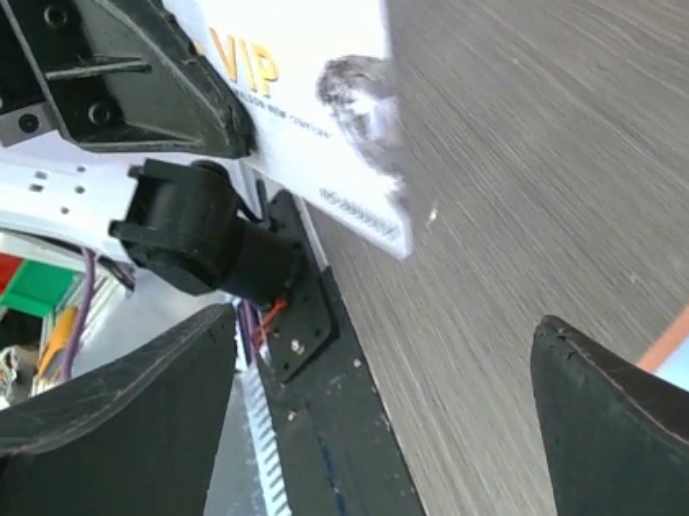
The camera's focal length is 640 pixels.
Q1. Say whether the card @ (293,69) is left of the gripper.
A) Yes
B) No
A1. A

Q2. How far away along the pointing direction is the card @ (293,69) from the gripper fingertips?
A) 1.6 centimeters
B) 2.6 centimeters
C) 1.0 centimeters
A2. B

